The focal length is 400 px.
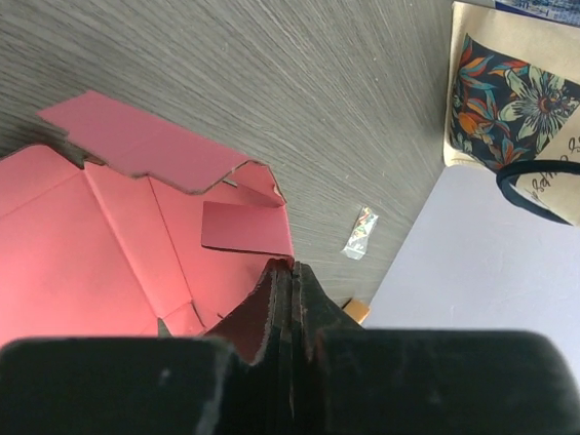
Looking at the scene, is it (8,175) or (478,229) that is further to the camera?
(478,229)

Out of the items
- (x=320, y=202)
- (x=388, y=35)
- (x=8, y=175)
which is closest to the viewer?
(x=8, y=175)

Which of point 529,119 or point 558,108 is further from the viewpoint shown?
point 529,119

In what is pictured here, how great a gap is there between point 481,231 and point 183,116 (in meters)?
0.64

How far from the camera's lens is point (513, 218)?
2.216 feet

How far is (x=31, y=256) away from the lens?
0.16 m

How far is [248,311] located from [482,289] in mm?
684

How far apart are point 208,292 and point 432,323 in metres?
0.58

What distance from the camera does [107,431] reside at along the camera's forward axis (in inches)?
1.17

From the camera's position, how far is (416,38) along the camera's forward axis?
1.192 feet

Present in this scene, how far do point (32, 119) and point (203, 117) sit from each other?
3.17 inches

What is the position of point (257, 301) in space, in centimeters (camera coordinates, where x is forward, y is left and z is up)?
(10.3, 0.8, -2.1)

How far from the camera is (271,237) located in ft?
0.49

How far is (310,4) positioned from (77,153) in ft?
0.50

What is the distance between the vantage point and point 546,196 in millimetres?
438

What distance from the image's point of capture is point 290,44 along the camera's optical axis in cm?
23.2

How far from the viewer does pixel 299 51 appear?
0.24 metres

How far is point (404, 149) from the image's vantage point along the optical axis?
480mm

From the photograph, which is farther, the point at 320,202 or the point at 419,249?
the point at 419,249

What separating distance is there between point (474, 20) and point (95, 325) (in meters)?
0.43

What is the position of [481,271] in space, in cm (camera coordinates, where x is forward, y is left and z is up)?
(68.5, -33.2, -9.3)

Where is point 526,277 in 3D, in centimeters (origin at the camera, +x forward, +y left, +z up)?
(65.6, -39.3, -10.0)

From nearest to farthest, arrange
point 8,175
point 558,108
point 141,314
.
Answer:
point 8,175 < point 141,314 < point 558,108
